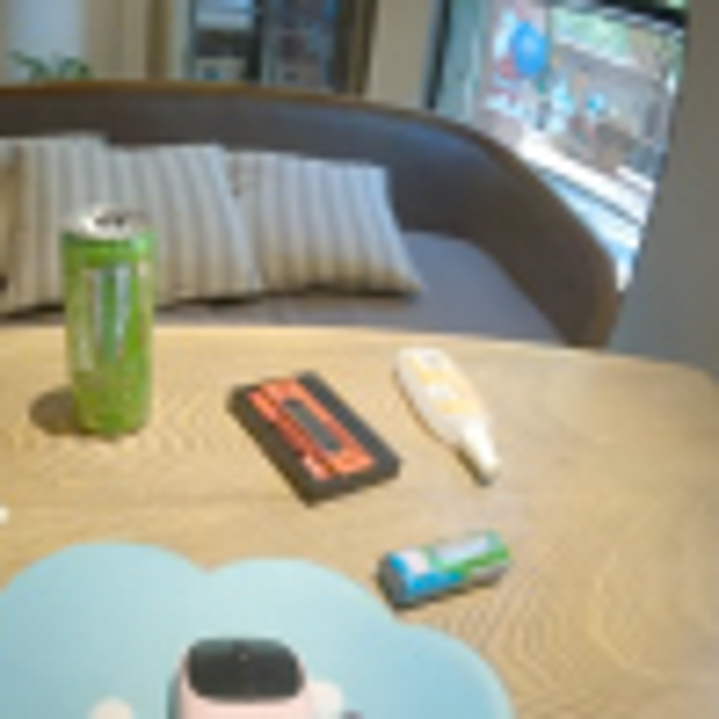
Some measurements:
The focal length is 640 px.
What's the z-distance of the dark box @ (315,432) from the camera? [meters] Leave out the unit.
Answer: 0.448
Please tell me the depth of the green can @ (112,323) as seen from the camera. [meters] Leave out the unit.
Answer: 0.371
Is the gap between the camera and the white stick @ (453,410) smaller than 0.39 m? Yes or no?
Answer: no
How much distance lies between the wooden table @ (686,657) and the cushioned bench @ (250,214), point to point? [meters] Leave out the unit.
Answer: 1.106
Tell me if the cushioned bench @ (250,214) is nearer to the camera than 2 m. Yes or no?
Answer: yes
